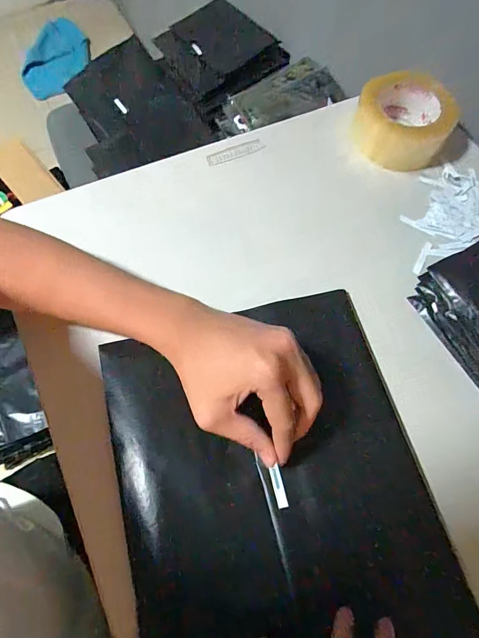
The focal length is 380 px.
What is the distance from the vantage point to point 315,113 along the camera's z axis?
1.664 ft

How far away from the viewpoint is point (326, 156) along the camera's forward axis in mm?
483

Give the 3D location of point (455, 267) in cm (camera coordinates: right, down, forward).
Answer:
(19.5, -4.6, 34.1)

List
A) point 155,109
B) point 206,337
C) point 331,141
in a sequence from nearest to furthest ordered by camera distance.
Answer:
point 206,337
point 331,141
point 155,109

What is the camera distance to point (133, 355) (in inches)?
13.94

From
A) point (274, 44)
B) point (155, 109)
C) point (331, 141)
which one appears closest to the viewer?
point (331, 141)

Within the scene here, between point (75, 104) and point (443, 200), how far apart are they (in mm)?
878

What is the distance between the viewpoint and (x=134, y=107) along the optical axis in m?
0.892

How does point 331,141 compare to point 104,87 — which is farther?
point 104,87

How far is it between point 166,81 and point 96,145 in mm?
261

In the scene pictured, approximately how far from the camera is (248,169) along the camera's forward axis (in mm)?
471

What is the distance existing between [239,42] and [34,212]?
0.636 metres

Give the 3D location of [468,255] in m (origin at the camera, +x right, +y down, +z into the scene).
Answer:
(0.207, -0.057, 0.341)

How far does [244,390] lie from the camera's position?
0.268 meters

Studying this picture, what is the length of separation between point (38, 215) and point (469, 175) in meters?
0.524

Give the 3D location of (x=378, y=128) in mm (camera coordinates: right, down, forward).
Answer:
(167, -228, 456)

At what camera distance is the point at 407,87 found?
47.9 cm

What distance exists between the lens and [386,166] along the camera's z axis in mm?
484

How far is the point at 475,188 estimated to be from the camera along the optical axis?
1.541ft

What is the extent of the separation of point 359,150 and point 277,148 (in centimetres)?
10.4

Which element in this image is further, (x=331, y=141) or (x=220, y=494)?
(x=331, y=141)

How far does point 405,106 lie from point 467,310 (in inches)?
12.56
